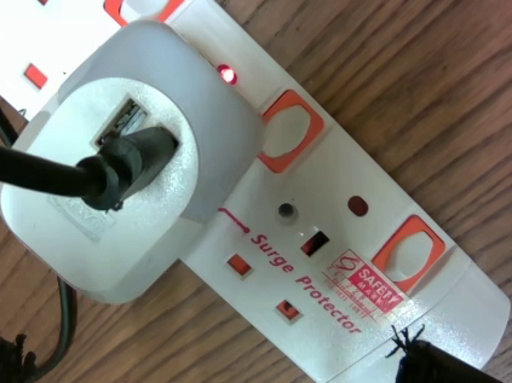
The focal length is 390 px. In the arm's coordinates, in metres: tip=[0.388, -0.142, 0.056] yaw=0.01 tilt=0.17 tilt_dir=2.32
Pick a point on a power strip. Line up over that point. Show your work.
Power strip: at (350, 290)
Going straight down, the gripper lands at: (227, 287)
Offset right in the image ≈ 0.039 m
Offset up in the image ≈ 0.003 m
Image right, in the arm's axes = (cos(yaw), sin(yaw)) = (cos(0.01), sin(0.01)) = (1.000, 0.010)
Image up, in the arm's axes = (-sin(yaw), cos(yaw)) = (-0.010, 1.000)
Move = offset right × image right + offset up × image up = 0.039 × (1.000, 0.010) + 0.003 × (-0.010, 1.000) = (0.039, 0.003) m
New position = tip + move = (0.388, -0.142) + (0.039, 0.003) = (0.427, -0.139) m
Length of the move = √(0.039² + 0.003²) = 0.039 m
Lined up before the move (within 0.02 m)? 0.039 ≥ 0.02, so no
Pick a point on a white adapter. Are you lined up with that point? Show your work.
White adapter: at (115, 248)
Going straight down, the gripper lands at: (227, 287)
Offset right in the image ≈ -0.024 m
Offset up in the image ≈ 0.026 m
Image right, in the arm's axes = (cos(yaw), sin(yaw)) = (cos(0.01), sin(0.01)) = (1.000, 0.010)
Image up, in the arm's axes = (-sin(yaw), cos(yaw)) = (-0.010, 1.000)
Move = offset right × image right + offset up × image up = -0.024 × (1.000, 0.010) + 0.026 × (-0.010, 1.000) = (-0.024, 0.026) m
New position = tip + move = (0.388, -0.142) + (-0.024, 0.026) = (0.364, -0.116) m
Length of the move = √((-0.024)² + 0.026²) = 0.035 m
Lined up (within 0.02 m)? 0.035 ≥ 0.02, so no
